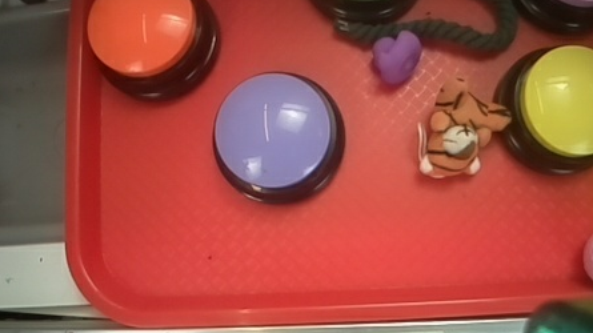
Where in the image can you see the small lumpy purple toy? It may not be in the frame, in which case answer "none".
column 395, row 57
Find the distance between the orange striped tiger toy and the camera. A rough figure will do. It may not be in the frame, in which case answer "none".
0.27 m.
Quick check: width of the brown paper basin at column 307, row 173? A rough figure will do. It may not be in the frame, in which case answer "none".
none
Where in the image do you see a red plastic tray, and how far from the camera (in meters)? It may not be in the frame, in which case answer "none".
column 183, row 275, 0.29 m
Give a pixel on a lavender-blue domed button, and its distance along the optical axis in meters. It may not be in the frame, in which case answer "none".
column 276, row 128, 0.27 m
